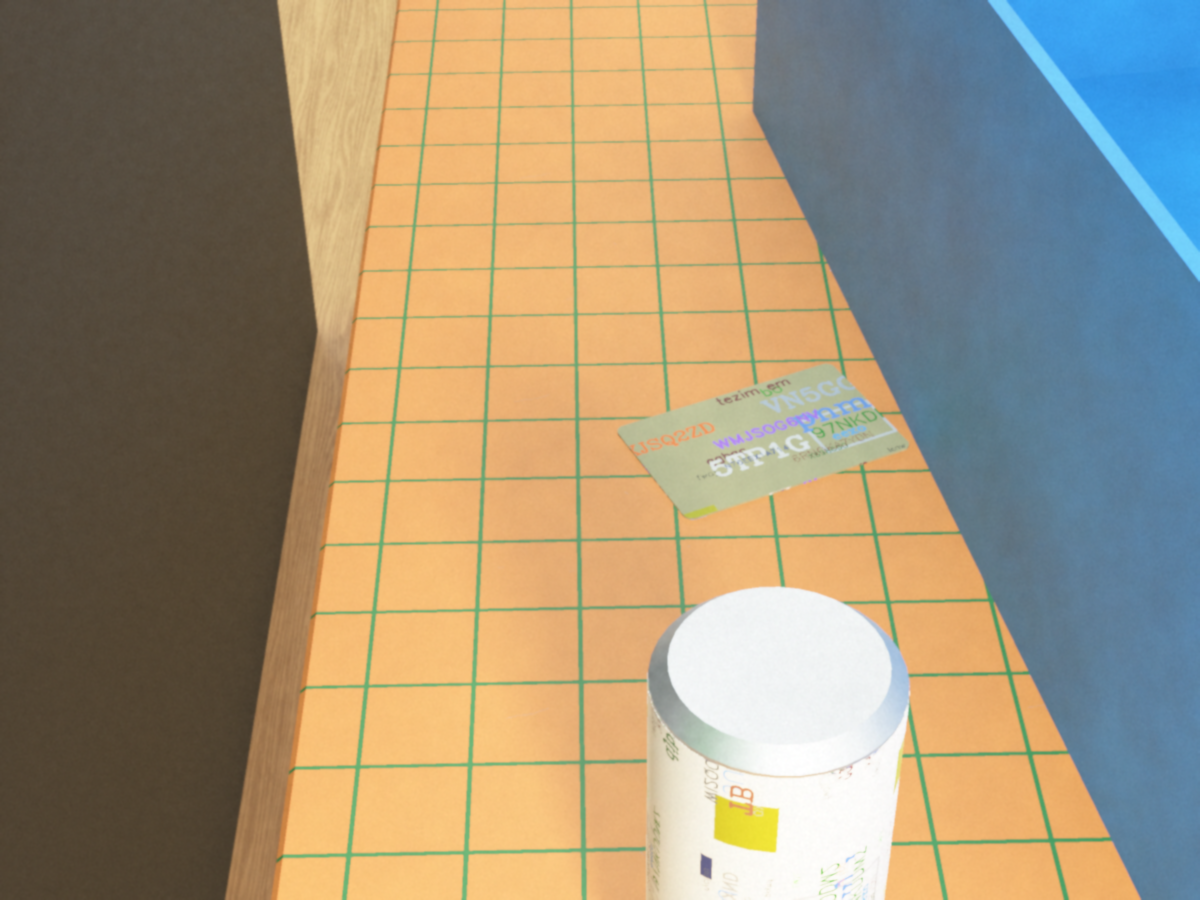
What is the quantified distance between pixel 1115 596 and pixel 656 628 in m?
0.147

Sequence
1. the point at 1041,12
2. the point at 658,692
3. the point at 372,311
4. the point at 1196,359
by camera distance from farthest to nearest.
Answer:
the point at 1041,12 > the point at 372,311 > the point at 1196,359 > the point at 658,692

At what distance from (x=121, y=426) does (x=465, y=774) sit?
52.5cm

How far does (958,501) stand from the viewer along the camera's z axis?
0.627m

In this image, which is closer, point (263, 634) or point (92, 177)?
point (92, 177)

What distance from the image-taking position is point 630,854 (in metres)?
0.528

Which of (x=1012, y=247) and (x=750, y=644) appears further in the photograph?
(x=1012, y=247)

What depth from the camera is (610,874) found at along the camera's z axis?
1.715ft

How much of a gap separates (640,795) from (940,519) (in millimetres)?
153

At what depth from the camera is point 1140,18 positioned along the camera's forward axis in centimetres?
84.6

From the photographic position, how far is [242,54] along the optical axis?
4.628 feet

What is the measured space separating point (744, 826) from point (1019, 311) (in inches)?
8.58

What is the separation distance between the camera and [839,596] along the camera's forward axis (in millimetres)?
606

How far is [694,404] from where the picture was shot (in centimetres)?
68.2

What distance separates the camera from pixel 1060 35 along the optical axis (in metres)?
0.844

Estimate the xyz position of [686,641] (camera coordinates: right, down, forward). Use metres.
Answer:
(0.018, 0.039, 0.401)

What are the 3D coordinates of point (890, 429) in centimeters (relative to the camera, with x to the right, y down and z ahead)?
(9.9, -0.7, 67.0)
